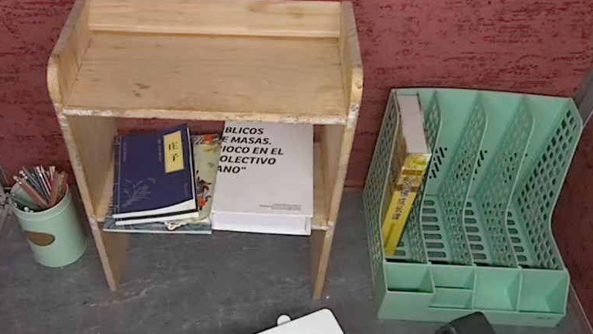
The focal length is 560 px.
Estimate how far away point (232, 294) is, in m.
1.07
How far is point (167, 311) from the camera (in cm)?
104.0
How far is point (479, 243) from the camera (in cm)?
114.4
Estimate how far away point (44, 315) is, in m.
1.03
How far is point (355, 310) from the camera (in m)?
1.04
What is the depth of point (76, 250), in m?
1.09
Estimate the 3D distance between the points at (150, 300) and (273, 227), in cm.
31.6
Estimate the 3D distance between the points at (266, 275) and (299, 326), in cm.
24.8
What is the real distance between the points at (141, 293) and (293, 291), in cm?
28.8
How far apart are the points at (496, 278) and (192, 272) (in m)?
0.56
